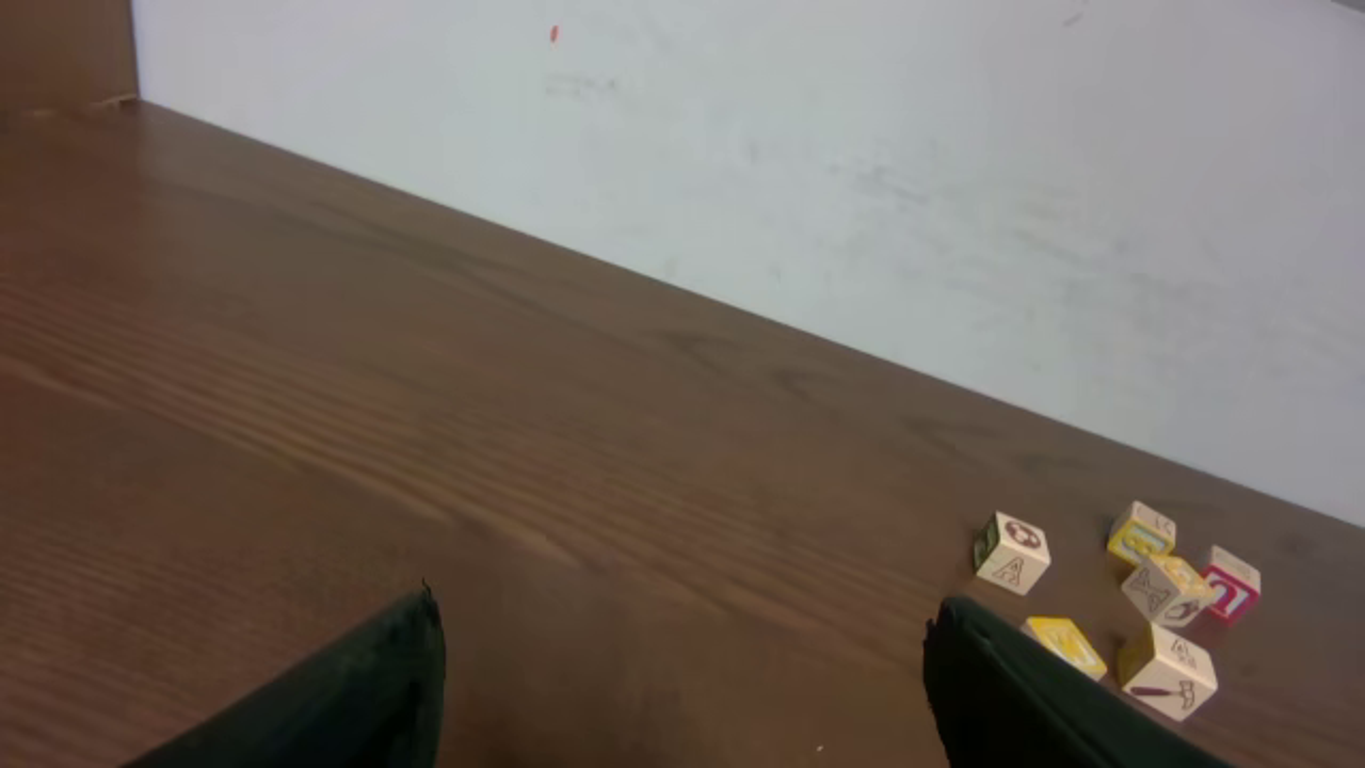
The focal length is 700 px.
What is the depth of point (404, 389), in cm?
38.4
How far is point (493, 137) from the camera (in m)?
0.568
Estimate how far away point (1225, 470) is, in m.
0.619
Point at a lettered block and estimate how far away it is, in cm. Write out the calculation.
Pixel: (1012, 557)
Edge pixels: (998, 585), (1024, 524)
Size in pixels = sqrt((1024 - 998)^2 + (585 - 524)^2) = 66 px
Physical size ≈ 3.8 cm
Distance from the camera = focal length * physical size / size in pixels = 700 * 3.8 / 66 = 40.3 cm
